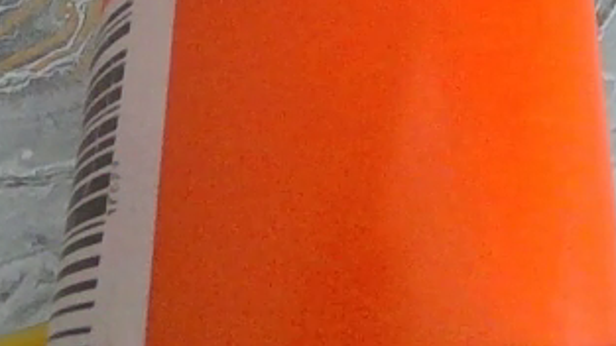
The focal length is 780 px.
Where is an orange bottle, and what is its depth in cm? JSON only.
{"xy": [351, 87], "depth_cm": 5.8}
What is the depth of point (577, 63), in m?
0.07
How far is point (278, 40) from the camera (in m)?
0.06
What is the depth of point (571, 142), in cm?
6.4
